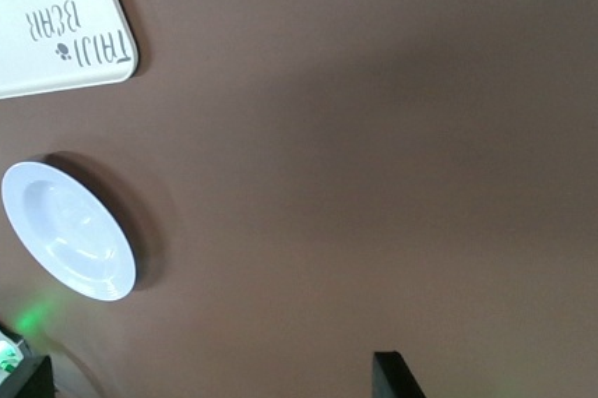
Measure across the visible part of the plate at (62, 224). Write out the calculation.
Real size: about 21.8 cm
Edges: (8, 170), (129, 292)
Size in the image = sqrt((129 - 8)^2 + (292 - 170)^2) = 172 px
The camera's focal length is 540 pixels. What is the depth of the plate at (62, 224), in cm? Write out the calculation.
Depth = focal length * real size / size in the image = 540 * 21.8 / 172 = 68.4 cm
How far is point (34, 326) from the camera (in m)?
1.014
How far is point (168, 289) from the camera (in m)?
0.711
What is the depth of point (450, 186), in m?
0.428
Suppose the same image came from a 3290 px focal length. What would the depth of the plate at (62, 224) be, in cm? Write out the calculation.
Depth = focal length * real size / size in the image = 3290 * 21.8 / 172 = 417.0 cm
